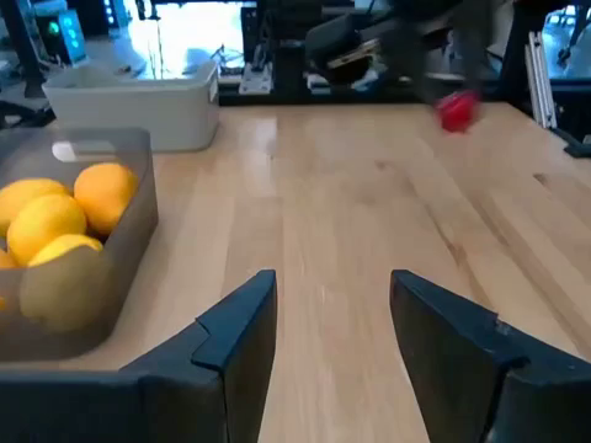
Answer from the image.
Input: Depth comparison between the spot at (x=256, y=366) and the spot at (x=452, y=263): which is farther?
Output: the spot at (x=452, y=263)
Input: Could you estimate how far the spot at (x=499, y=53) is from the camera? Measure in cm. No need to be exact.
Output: about 65 centimetres
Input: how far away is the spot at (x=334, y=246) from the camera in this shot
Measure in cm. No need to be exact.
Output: about 34 centimetres
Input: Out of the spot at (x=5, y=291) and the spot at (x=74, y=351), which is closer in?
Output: the spot at (x=5, y=291)
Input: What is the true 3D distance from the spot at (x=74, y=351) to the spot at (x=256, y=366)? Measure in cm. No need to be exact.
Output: about 22 centimetres
